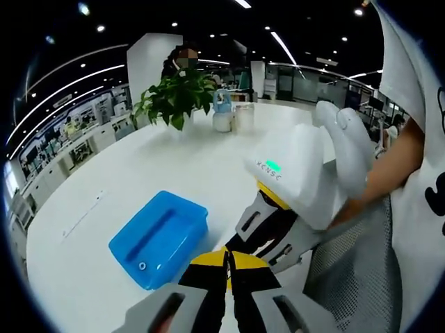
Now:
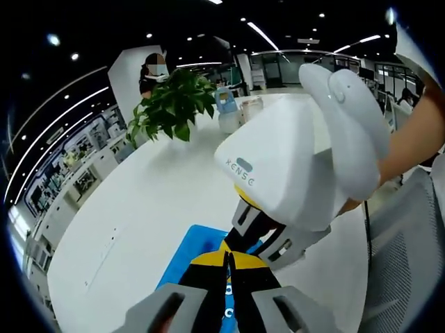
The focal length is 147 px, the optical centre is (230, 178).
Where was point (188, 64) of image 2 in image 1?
[206, 60]
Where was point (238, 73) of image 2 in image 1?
[248, 79]
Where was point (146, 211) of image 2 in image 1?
[131, 181]
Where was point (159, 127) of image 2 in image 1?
[160, 113]
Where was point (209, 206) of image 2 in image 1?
[182, 185]
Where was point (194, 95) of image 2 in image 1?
[194, 91]
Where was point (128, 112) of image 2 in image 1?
[136, 94]
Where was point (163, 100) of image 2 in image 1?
[167, 90]
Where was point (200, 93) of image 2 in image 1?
[200, 91]
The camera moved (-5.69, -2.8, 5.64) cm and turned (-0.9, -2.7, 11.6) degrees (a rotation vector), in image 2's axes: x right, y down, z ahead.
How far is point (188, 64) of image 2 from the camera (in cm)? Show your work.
In image 1: (206, 60)
Lens distortion: too large to triangulate
Depth ≈ 359.4 cm
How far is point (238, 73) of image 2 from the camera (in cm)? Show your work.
In image 1: (248, 79)
Lens distortion: too large to triangulate
Depth ≈ 147.7 cm
